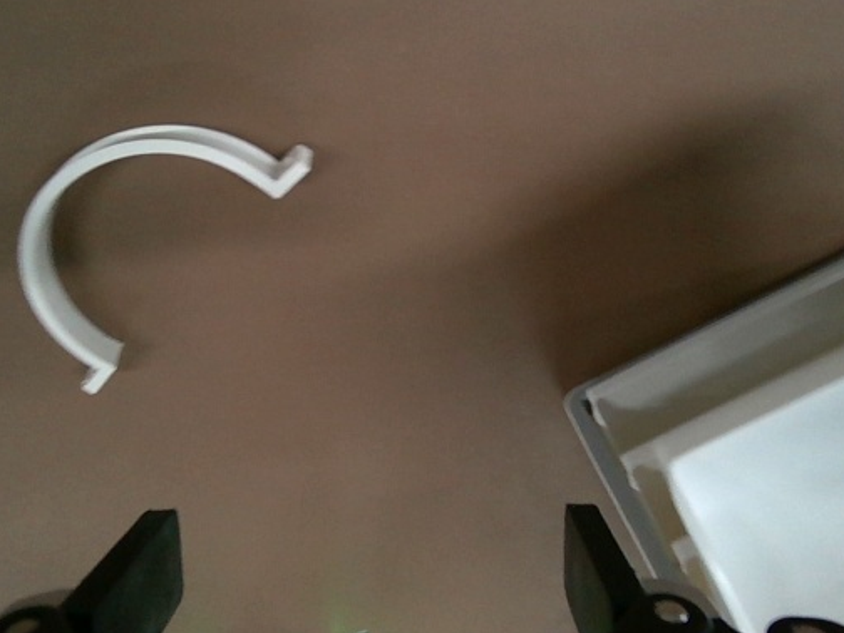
Input: the move, not forward, that aims the claw at the white C-shaped clip in centimeters?
Output: left: 18, up: 0
Input: How far must the jaws travel forward to reach the level of the white C-shaped clip in centimeters? Leave out the unit.
Output: 21
